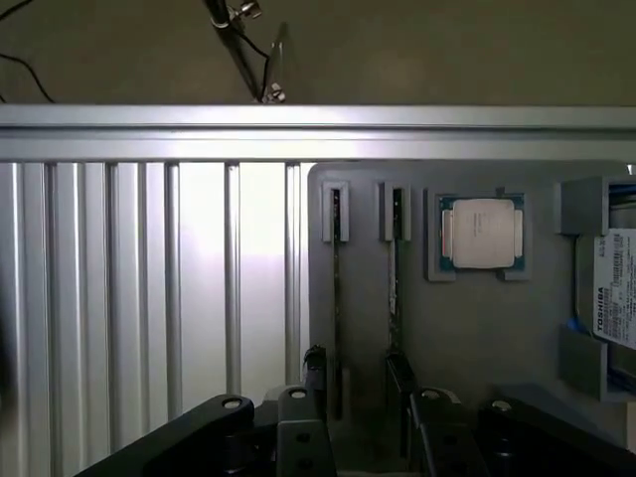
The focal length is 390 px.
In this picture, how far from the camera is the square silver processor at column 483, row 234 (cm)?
23.3
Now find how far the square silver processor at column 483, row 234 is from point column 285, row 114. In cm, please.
14.4
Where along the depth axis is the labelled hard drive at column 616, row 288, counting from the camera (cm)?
20.7
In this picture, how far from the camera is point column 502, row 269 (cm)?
23.8
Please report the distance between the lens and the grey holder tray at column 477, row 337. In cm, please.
24.8
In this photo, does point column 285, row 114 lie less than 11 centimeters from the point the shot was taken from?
No
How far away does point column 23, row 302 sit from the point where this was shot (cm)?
25.4
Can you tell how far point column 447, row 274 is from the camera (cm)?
23.8
